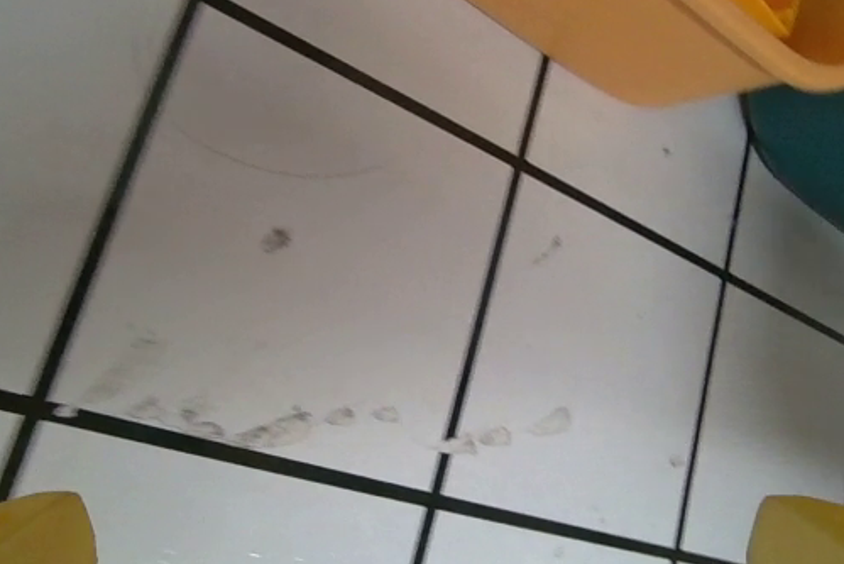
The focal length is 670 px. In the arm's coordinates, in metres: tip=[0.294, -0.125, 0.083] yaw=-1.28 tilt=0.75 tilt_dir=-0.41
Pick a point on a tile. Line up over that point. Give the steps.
Tile: at (281, 422)
Spot straight below the gripper: (254, 453)
Gap right in the image ≈ 0.006 m
Gap up in the image ≈ 0.007 m
Image right, in the arm's axes = (cos(yaw), sin(yaw)) = (cos(-1.28), sin(-1.28)) = (0.287, -0.958)
Image up, in the arm's axes = (-sin(yaw), cos(yaw)) = (0.958, 0.287)
Move = gap right · image right + gap up · image up = 0.006 · (0.287, -0.958) + 0.007 · (0.958, 0.287) = (0.008, -0.004) m
New position = tip + move = (0.294, -0.125) + (0.008, -0.004) = (0.302, -0.129) m
Distance to move = √(0.008² + (-0.004)²) = 0.009 m
Lined up before moving (within 0.02 m)? 0.009 < 0.02, so yes
